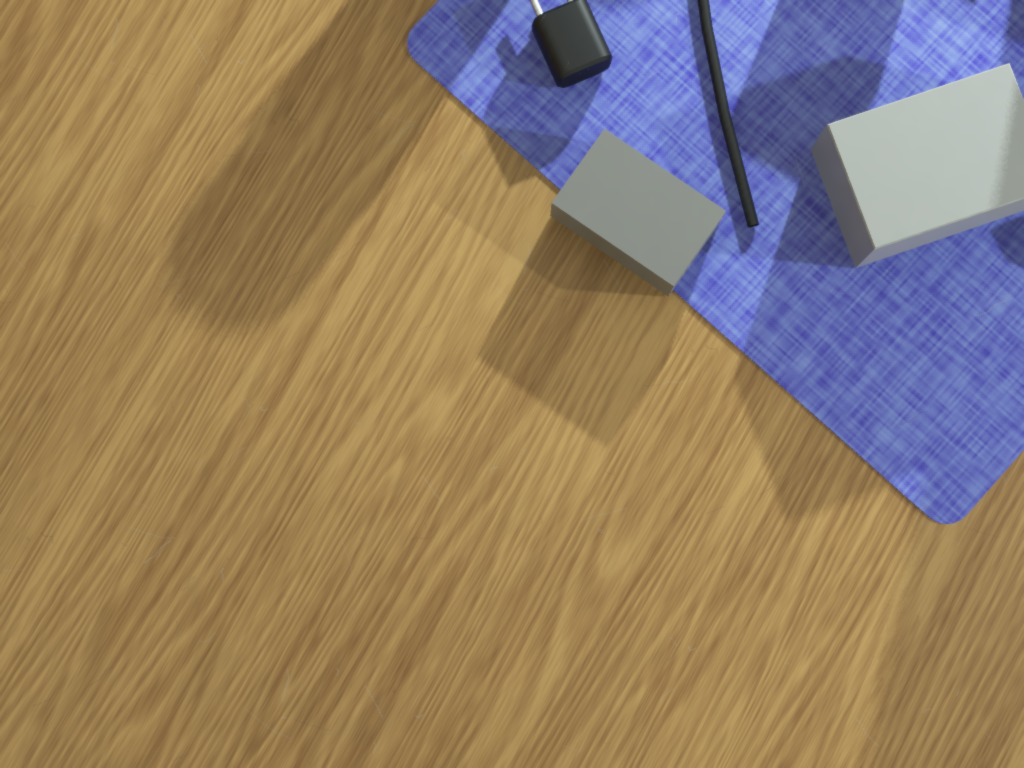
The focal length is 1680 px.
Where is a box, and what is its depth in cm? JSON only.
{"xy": [926, 165], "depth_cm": 87.6}
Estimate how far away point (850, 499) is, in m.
0.905
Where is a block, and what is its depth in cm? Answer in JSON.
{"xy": [636, 212], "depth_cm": 89.3}
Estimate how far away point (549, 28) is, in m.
0.912
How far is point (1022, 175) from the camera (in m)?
0.876
